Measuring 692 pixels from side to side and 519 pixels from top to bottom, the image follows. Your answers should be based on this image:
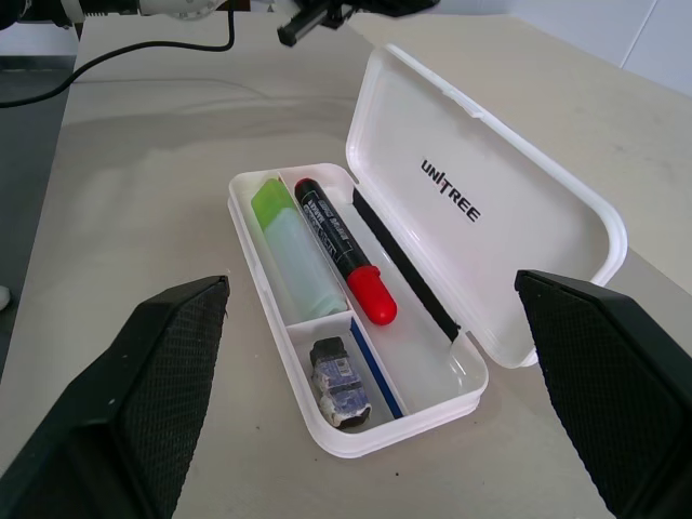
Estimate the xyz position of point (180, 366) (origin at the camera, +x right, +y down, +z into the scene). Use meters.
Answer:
(-0.027, 0.018, 0.072)

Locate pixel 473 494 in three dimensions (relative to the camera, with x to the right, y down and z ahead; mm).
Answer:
(53, 94, 168)

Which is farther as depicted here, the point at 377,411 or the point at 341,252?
the point at 341,252

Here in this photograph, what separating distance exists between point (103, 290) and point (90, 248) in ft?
0.132

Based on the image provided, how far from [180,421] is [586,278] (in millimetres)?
154

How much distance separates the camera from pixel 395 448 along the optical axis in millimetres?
179

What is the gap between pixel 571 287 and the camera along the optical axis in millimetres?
83

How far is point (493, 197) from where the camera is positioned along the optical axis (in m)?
0.199

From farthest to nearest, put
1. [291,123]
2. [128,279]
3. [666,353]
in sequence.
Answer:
1. [291,123]
2. [128,279]
3. [666,353]

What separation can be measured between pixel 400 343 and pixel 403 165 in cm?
10.9

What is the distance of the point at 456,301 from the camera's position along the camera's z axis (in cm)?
22.4

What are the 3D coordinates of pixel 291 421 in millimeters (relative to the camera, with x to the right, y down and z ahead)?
(-22, 72, 189)

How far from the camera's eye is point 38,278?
0.240 meters

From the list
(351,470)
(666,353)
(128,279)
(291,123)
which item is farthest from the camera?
(291,123)

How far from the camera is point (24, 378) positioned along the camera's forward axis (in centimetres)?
19.5

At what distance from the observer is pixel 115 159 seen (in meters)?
0.335

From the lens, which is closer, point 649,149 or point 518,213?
point 518,213

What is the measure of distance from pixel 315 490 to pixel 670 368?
142mm

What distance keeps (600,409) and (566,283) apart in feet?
0.084

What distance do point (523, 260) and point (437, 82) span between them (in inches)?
3.94

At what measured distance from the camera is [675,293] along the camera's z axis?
0.280m

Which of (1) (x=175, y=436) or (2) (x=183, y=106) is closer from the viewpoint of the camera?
(1) (x=175, y=436)

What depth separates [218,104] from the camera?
1.351 ft
